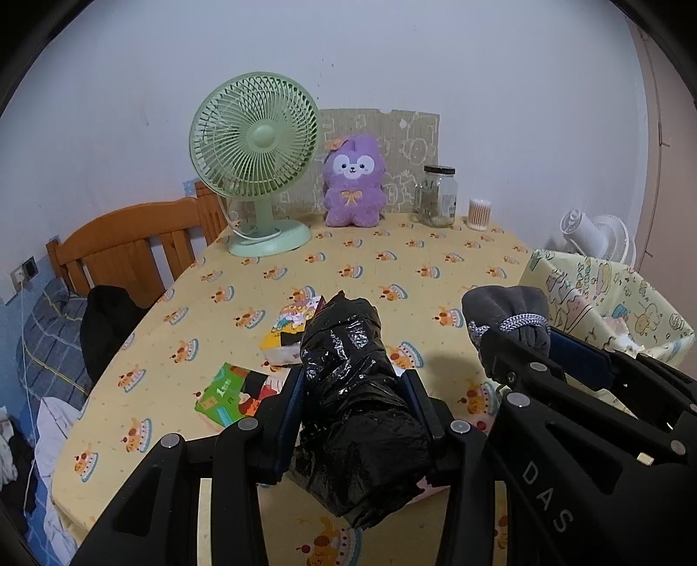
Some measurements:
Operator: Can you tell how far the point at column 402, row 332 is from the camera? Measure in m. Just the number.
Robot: 0.281
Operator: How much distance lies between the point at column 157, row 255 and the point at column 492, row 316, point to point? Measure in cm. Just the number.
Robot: 89.1
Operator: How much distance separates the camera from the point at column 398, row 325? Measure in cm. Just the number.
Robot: 29.0
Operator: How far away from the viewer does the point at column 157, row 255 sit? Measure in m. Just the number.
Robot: 0.675
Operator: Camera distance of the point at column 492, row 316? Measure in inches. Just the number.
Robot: 5.1
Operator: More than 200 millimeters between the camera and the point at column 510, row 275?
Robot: Yes.
